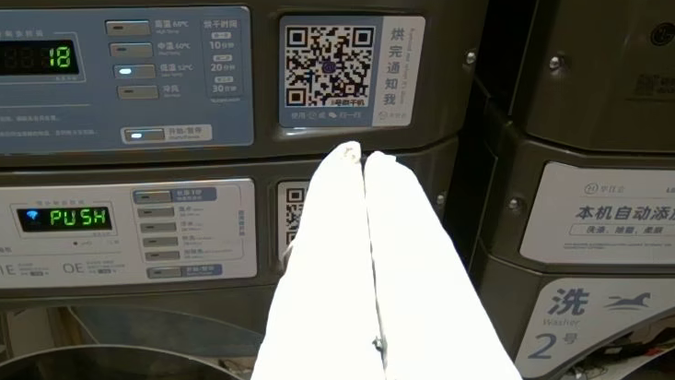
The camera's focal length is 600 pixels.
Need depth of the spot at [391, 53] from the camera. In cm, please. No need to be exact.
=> 42 cm
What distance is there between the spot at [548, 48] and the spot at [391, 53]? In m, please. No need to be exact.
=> 0.12 m
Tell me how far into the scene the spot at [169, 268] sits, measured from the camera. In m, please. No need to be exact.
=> 0.50 m
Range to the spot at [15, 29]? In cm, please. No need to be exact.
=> 37 cm
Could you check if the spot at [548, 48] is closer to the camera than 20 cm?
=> no
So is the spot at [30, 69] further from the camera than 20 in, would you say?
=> no
